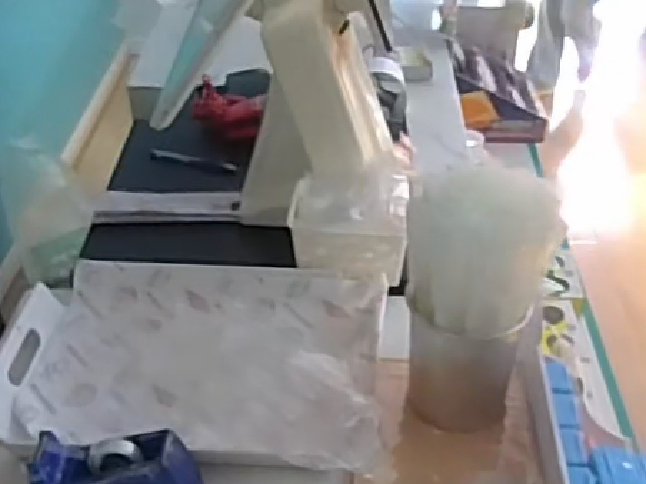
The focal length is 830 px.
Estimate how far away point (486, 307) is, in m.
0.75
